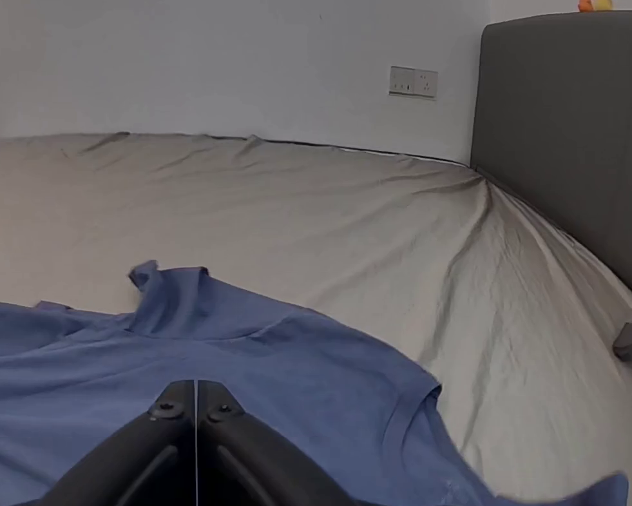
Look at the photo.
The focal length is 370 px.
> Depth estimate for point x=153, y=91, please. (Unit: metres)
1.110m
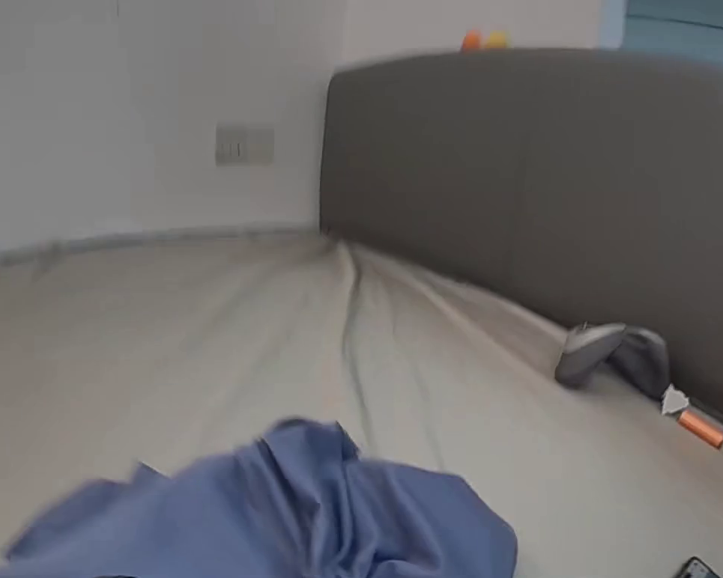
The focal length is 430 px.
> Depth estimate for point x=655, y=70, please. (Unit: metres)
0.493m
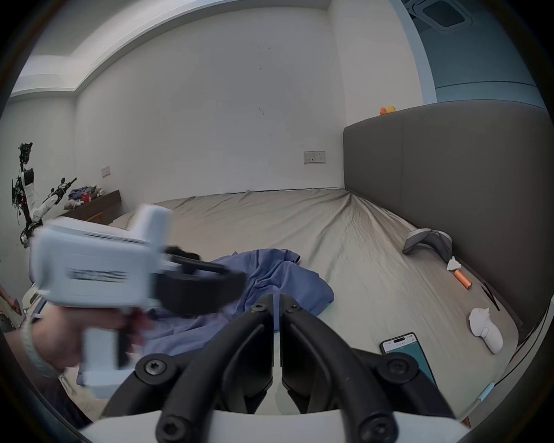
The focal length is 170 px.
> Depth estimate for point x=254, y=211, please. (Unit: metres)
0.887m
